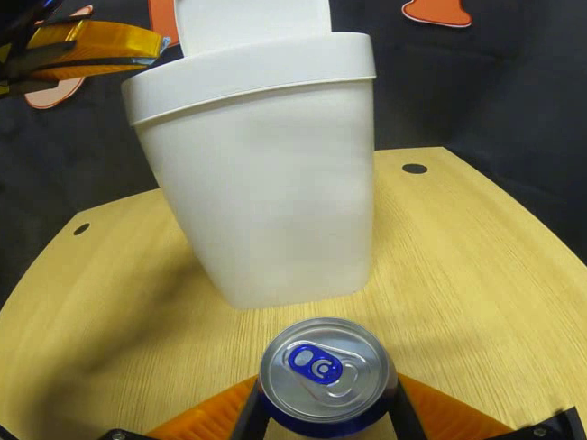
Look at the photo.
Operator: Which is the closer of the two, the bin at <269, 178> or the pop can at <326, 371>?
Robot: The pop can.
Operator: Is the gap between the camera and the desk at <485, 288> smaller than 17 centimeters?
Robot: No.
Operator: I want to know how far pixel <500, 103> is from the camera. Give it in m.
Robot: 0.491 meters.
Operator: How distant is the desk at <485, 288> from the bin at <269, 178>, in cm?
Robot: 26.2 centimeters.
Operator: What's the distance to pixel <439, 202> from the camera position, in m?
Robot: 0.426 meters.
